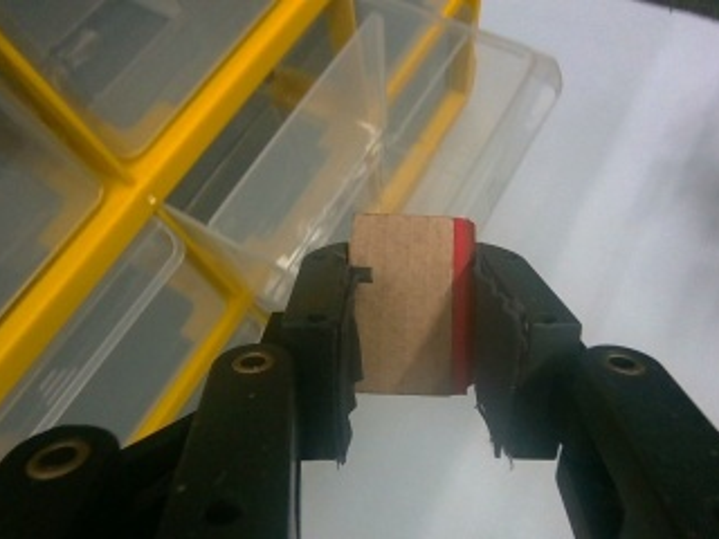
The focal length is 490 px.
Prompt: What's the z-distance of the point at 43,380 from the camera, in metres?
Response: 0.149 metres

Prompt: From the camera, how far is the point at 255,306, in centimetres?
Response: 24.4 centimetres

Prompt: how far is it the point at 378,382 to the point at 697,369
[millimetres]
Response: 316 millimetres

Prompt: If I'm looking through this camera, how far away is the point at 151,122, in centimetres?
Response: 15.6 centimetres

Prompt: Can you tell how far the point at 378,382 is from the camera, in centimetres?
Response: 8.7 centimetres

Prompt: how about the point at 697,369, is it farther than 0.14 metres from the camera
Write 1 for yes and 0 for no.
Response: 1

